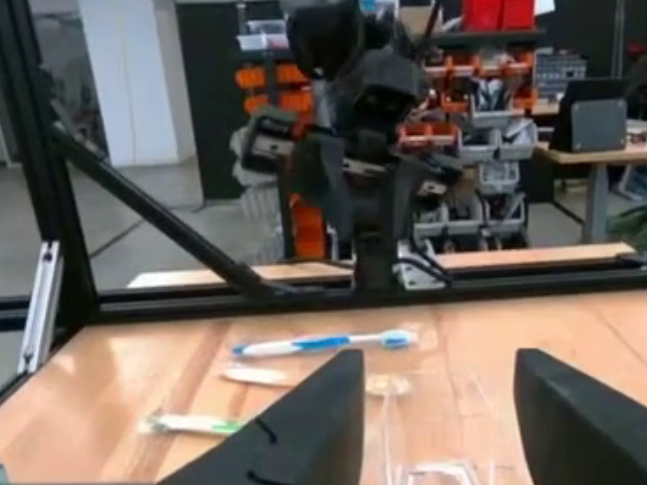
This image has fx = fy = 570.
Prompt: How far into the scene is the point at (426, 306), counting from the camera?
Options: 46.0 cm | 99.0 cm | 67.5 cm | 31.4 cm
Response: 67.5 cm

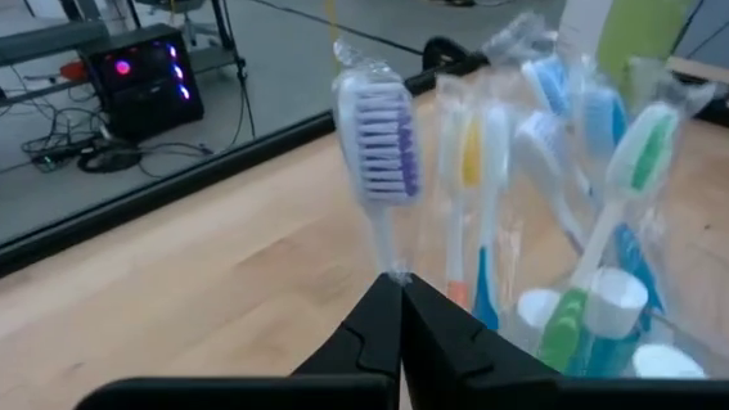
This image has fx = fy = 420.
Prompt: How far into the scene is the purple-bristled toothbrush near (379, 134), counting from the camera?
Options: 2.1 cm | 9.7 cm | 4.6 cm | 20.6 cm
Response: 9.7 cm

